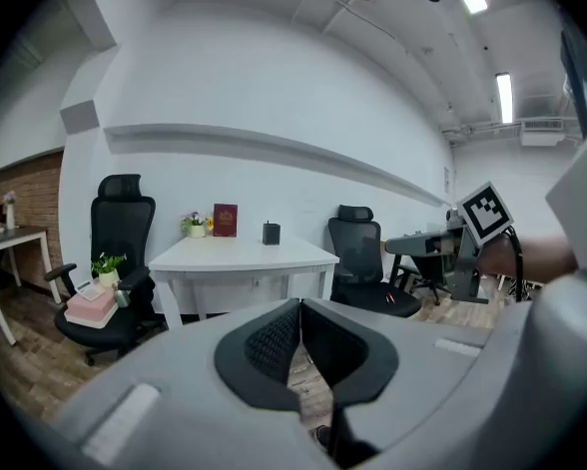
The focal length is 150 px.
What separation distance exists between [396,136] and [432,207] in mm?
1831

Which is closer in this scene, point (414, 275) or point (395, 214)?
point (395, 214)

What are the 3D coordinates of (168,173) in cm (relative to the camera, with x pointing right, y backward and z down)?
(-87.0, -82.5, -41.5)

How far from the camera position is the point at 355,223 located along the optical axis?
128.6 centimetres

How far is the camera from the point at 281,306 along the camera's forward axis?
96 mm

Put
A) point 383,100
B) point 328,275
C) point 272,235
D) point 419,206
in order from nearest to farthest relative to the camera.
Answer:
point 328,275 → point 272,235 → point 383,100 → point 419,206

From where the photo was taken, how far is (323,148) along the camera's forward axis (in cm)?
106.0

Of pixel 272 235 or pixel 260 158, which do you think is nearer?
pixel 272 235

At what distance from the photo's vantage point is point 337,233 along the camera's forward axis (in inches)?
49.12

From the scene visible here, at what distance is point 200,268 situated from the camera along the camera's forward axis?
0.494 metres

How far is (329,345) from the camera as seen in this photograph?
0.253ft

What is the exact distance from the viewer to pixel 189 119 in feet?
2.249

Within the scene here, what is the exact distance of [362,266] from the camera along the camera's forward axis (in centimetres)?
118.1

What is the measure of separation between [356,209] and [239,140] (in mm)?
1159

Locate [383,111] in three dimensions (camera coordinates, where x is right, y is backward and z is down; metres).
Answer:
(1.044, -1.262, -1.438)

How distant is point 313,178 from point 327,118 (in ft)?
1.743

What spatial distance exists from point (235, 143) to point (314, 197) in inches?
30.34

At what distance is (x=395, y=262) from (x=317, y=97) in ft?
5.884

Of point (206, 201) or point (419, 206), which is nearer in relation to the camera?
point (206, 201)

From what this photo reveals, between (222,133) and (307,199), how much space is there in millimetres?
829

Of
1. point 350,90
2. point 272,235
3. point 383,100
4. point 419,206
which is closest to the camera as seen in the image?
point 272,235

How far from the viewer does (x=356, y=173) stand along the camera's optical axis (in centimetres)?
140.0

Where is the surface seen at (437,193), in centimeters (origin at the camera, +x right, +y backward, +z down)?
(263.2, -202.7, -74.1)
